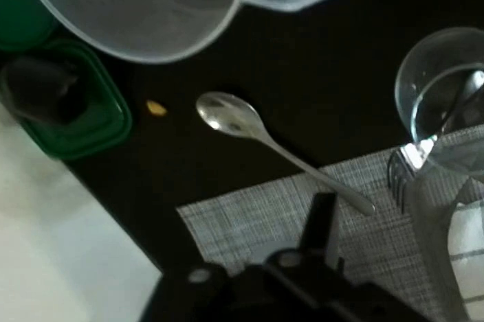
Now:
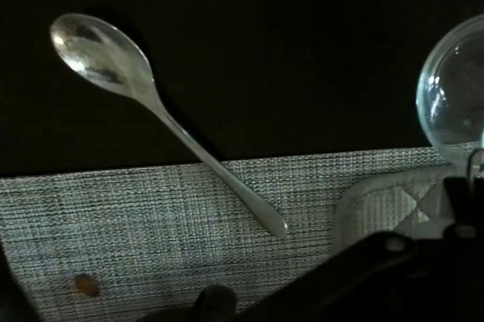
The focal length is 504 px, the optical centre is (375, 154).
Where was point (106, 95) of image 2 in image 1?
[235, 139]
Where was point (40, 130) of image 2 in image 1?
[204, 170]
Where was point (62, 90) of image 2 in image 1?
[210, 141]
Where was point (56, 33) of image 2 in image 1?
[199, 108]
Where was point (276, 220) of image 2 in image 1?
[365, 204]
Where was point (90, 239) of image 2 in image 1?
[248, 236]
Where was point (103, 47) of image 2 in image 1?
[227, 110]
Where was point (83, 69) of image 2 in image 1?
[219, 126]
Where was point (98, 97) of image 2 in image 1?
[231, 141]
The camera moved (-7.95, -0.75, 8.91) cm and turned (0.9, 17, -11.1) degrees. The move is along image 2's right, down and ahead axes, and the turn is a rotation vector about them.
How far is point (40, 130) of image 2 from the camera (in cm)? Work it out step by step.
In image 1: (204, 170)
Lens distortion: small
Without the rotation = (204, 170) rotated by (-0.9, -17, 11.1) degrees = (13, 126)
Disparity in x = 13 - 40 = -27 px
Pixels from centre = 13 - 375 = -362 px
Depth = (focal length × move right - pixels from centre × move ahead) / disparity = (504 × (-7.95) - (-362) × 8.91) / (-27) = (-4006.8 - (-3225.42)) / (-27) = -781.38 / (-27) = 28.9 cm
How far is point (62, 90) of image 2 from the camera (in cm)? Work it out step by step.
In image 1: (210, 141)
Lens distortion: small
Without the rotation = (210, 141) rotated by (-0.9, -17, 11.1) degrees = (28, 95)
Disparity in x = 28 - 62 = -34 px
Pixels from centre = 28 - 375 = -347 px
Depth = (focal length × move right - pixels from centre × move ahead) / disparity = (504 × (-7.95) - (-347) × 8.91) / (-34) = (-4006.8 - (-3091.77)) / (-34) = -915.03 / (-34) = 26.9 cm
